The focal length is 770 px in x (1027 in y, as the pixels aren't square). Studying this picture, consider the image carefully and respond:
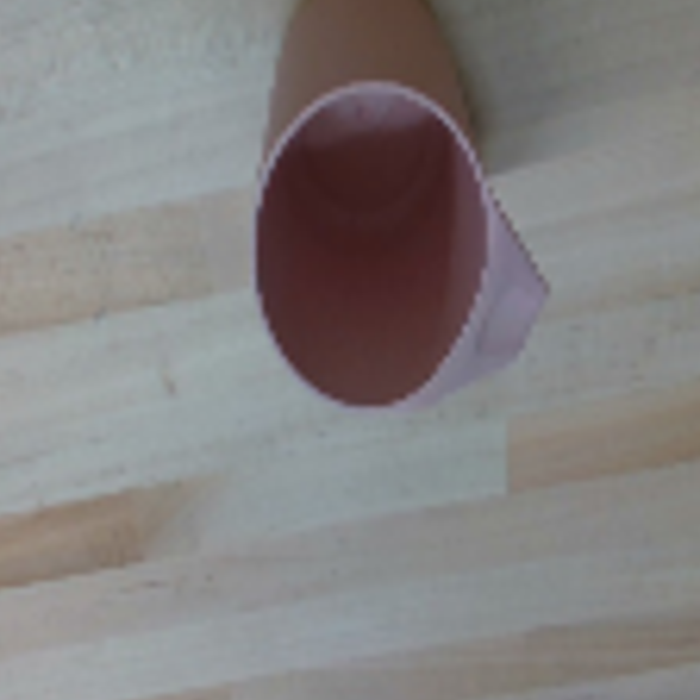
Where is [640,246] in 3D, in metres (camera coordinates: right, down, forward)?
(0.131, -0.035, 0.352)

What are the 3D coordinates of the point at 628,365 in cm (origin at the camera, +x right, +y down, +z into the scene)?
(13.4, 0.6, 37.5)

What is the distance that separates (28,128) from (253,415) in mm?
140

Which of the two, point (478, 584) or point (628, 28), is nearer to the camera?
point (628, 28)

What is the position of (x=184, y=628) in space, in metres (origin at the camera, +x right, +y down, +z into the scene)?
(-0.092, 0.116, 0.431)

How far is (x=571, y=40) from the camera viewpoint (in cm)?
31.9

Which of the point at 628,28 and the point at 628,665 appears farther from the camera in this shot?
the point at 628,665

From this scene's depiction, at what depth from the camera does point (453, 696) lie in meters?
0.454

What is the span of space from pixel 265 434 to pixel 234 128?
0.117 meters

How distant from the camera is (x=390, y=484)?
39.8 centimetres

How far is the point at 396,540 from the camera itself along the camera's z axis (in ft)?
1.350

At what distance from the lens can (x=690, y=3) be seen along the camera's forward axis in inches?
12.39

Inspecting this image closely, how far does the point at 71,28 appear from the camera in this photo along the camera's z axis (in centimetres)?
31.4

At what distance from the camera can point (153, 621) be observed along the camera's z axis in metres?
0.429

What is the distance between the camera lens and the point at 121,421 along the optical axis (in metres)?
0.382

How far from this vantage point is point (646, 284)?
35.9 cm

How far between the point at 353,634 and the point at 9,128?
0.861 ft

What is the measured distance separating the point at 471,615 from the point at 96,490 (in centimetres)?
20.9

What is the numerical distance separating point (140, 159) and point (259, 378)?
9.4 centimetres

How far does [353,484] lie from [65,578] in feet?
0.527

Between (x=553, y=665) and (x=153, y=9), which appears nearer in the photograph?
(x=153, y=9)
